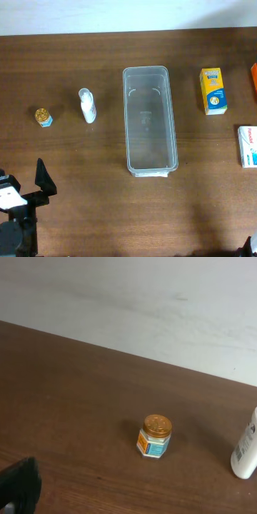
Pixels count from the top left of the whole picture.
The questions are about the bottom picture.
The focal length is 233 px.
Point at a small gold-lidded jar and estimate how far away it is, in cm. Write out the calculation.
Pixel: (155, 436)
Opposite edges: (148, 457), (160, 415)
Apparent size = √((160 − 148)² + (457 − 415)²) = 44 px
True size ≈ 6.0 cm
Distance = focal length × true size ÷ apparent size = 233 × 6.0 ÷ 44 = 31.8 cm
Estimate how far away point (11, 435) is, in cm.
30.9
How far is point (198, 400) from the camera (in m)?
0.491
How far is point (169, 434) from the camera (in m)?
0.309
